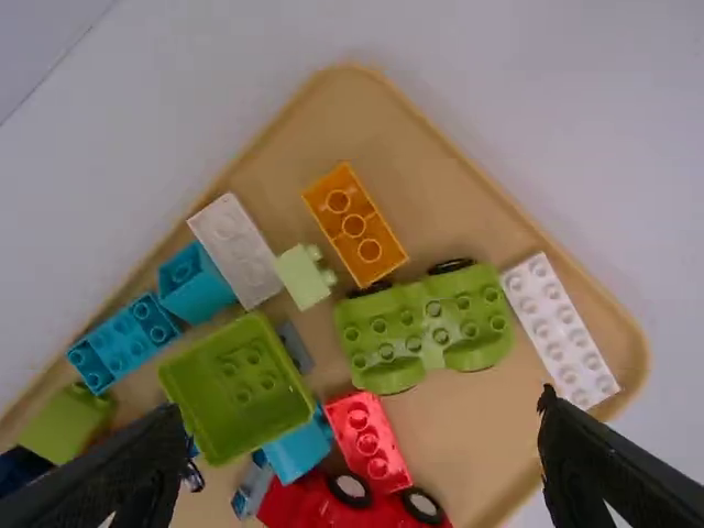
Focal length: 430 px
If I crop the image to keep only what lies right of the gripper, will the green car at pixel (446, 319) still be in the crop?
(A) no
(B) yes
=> (B) yes
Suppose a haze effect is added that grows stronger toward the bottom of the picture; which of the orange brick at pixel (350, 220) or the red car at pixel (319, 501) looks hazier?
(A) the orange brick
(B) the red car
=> (B) the red car
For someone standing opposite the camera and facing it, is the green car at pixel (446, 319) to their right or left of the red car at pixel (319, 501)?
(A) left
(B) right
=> (A) left
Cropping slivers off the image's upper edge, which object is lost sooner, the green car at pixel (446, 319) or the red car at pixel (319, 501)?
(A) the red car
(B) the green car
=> (B) the green car
